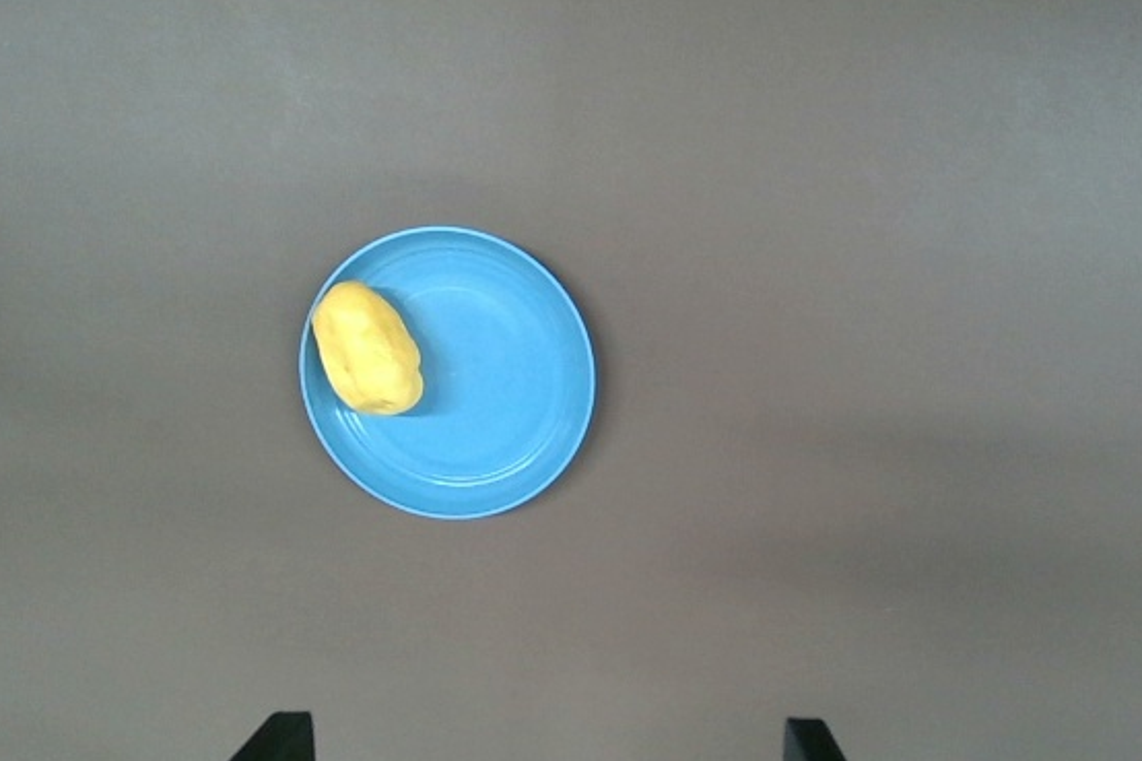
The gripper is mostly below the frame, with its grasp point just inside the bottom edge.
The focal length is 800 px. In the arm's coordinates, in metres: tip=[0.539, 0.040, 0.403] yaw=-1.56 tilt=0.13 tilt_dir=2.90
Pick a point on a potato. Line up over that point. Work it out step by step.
Potato: pixel (367, 345)
Going straight down, the gripper lands at: (607, 387)
Gap right in the picture: about -0.148 m
Gap up in the picture: about 0.038 m
Picture right, in the arm's axes = (cos(yaw), sin(yaw)) = (cos(-1.56), sin(-1.56)) = (0.011, -1.000)
Picture up, in the arm's axes = (-sin(yaw), cos(yaw)) = (1.000, 0.011)
Move = gap right * picture right + gap up * picture up = -0.148 * (0.011, -1.000) + 0.038 * (1.000, 0.011) = (0.036, 0.148) m
Target = tip + move = (0.539, 0.040) + (0.036, 0.148) = (0.575, 0.188) m
Length of the move = sqrt(0.036^2 + 0.148^2) = 0.152 m
Lined up already (within 0.02 m)? 0.152 >= 0.02, so no
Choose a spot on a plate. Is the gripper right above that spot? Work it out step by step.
Plate: pixel (491, 390)
Going straight down, the gripper lands at: (607, 387)
Gap right in the picture: about -0.079 m
Gap up in the picture: about -0.001 m
Picture right, in the arm's axes = (cos(yaw), sin(yaw)) = (cos(-1.56), sin(-1.56)) = (0.011, -1.000)
Picture up, in the arm's axes = (-sin(yaw), cos(yaw)) = (1.000, 0.011)
Move = gap right * picture right + gap up * picture up = -0.079 * (0.011, -1.000) + (-0.001) * (1.000, 0.011) = (-0.002, 0.079) m
Target = tip + move = (0.539, 0.040) + (-0.002, 0.079) = (0.537, 0.119) m
Length of the move = sqrt((-0.002)^2 + 0.079^2) = 0.079 m
Lined up (within 0.02 m)? 0.079 >= 0.02, so no
